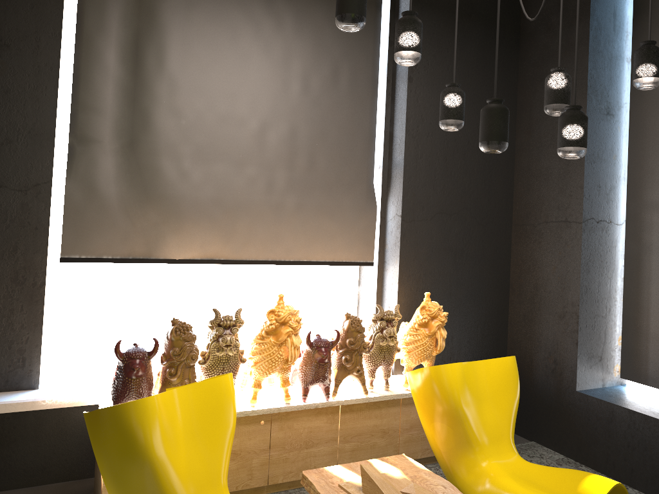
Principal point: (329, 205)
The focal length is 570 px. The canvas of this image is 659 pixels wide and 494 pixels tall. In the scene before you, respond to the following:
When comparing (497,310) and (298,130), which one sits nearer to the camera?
(298,130)

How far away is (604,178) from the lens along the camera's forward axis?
13.9ft

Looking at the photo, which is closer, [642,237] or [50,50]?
[50,50]

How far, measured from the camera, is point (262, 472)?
330cm

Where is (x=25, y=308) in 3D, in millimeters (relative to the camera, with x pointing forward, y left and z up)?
(3285, 1755, -593)

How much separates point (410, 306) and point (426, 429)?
116 centimetres

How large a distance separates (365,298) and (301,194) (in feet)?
3.41

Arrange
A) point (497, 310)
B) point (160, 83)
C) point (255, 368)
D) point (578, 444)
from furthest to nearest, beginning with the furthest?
point (497, 310), point (578, 444), point (160, 83), point (255, 368)

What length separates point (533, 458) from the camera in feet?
13.3

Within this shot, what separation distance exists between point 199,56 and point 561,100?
7.41 feet

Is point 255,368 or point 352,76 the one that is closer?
point 255,368

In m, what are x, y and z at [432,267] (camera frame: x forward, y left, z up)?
(4.34, -0.78, -0.47)

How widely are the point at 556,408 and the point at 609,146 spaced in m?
1.98

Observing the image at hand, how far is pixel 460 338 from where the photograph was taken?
14.7 ft

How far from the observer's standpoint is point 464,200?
14.7ft

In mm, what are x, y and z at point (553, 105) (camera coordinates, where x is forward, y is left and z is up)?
(23581, -9264, 4143)

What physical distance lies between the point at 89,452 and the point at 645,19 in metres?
4.83

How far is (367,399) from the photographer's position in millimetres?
3574

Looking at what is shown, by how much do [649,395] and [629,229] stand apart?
1195 mm

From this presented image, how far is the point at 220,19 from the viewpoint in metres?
3.81

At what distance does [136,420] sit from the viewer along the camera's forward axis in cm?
220

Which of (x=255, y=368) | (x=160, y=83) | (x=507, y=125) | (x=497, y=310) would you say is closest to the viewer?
(x=507, y=125)

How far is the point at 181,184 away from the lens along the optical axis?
3.67 metres
